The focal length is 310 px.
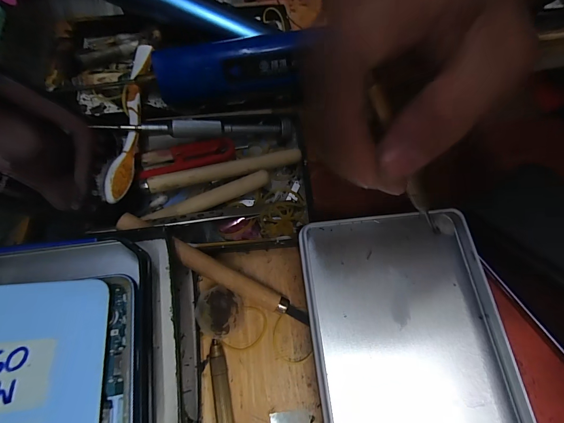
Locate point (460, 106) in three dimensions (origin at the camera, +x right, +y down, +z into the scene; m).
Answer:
(0.066, -0.039, 0.113)

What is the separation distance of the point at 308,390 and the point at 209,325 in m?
0.066

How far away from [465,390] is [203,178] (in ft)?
0.648

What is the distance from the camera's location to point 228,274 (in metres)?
0.175

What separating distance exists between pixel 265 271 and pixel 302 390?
0.231 feet

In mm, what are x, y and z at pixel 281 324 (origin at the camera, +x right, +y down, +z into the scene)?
(0, 68, 184)

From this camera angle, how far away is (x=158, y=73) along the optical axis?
20.4 cm

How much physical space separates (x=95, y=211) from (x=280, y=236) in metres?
0.113

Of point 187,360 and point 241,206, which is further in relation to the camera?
point 241,206

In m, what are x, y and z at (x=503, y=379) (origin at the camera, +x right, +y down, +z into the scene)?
(0.120, 0.091, 0.166)

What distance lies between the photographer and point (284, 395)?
170mm

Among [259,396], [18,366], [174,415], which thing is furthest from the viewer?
[259,396]

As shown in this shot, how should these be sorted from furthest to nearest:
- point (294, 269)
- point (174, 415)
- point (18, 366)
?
point (294, 269), point (174, 415), point (18, 366)

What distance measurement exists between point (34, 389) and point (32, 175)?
0.104 meters

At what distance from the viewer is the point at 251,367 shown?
0.174 metres

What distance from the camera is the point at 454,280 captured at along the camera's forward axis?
0.184 m

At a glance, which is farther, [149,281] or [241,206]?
[241,206]

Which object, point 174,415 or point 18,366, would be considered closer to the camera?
point 18,366

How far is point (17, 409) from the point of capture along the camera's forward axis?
107mm

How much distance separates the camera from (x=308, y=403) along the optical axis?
6.63 inches

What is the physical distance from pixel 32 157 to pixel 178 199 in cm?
8.0

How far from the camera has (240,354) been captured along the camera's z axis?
17.7 centimetres

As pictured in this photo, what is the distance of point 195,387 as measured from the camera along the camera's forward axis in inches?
6.63
